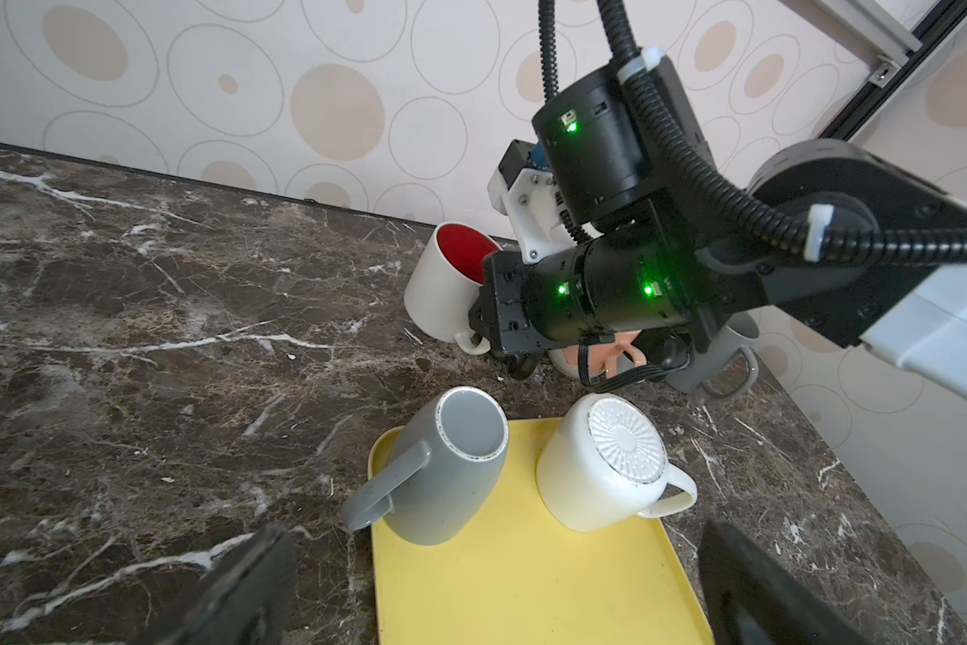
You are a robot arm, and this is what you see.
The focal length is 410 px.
Q1. If you subtract the horizontal image position of the white mug at (606, 472) from that of the grey mug at (432, 487), measured from the left edge, is the result positive?
(A) yes (B) no
A1. B

Q2. Sweeping your gaze from the left side of the picture, which of the grey mug at (432, 487) or the white mug at (606, 472) would you notice later?
(A) the white mug (B) the grey mug
A2. A

